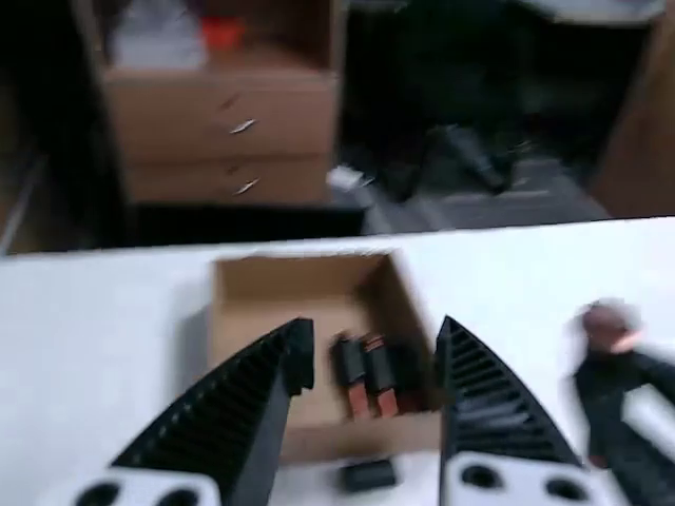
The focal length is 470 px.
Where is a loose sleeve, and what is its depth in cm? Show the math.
Pixel: (369, 474)
Edge pixels: (338, 480), (395, 471)
Size in pixels = √((395 − 338)² + (480 − 471)²) = 58 px
Real size ≈ 3.6 cm
Distance from the camera = focal length × real size / size in pixels = 470 × 3.6 / 58 = 29.2 cm
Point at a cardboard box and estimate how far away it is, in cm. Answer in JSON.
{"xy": [295, 279], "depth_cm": 42.2}
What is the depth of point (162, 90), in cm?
118.2
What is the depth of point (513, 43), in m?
1.858
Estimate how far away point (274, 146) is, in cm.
130.1
